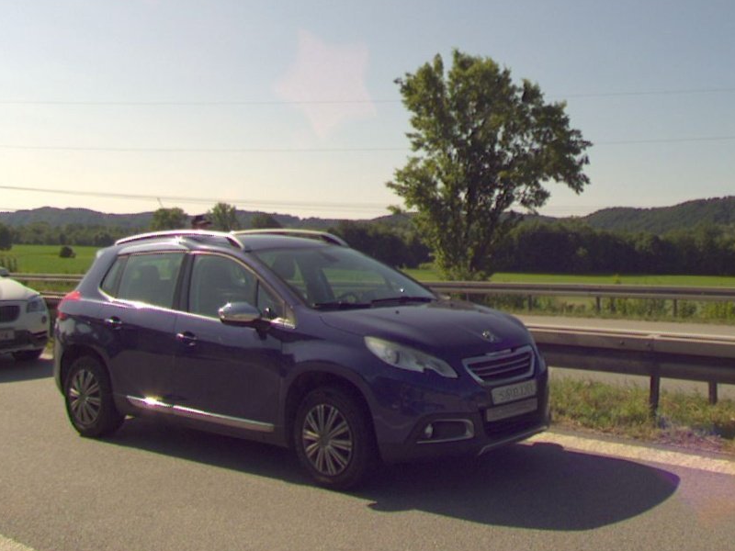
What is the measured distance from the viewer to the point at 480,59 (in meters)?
31.7

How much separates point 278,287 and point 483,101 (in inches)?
967

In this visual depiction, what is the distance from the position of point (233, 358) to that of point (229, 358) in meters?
0.06

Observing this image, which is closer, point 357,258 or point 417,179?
point 357,258

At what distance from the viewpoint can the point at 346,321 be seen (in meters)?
5.46

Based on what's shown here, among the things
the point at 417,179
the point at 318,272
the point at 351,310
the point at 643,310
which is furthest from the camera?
the point at 417,179

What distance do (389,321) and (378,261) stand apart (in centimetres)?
161

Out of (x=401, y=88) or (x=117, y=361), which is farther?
(x=401, y=88)

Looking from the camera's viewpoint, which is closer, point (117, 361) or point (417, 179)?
point (117, 361)

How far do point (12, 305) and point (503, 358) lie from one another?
24.1 feet

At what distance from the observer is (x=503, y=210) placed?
30.8 m

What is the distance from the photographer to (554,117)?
30.4m

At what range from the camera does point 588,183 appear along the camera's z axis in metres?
29.3

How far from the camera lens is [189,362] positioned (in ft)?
20.3

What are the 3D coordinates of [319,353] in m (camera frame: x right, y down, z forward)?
(-0.28, 0.44, 5.42)

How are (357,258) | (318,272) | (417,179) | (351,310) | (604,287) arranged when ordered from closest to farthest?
(351,310)
(318,272)
(357,258)
(604,287)
(417,179)

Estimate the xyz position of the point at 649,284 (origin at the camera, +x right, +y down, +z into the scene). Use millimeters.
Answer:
(7511, 224, 24235)

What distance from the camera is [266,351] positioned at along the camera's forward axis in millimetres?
5765

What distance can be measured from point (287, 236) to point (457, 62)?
25382 millimetres

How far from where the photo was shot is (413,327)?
539 centimetres

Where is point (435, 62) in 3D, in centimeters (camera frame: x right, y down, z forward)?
(229, -694, 3044)

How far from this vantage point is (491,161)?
30.4 m

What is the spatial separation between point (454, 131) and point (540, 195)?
6634mm
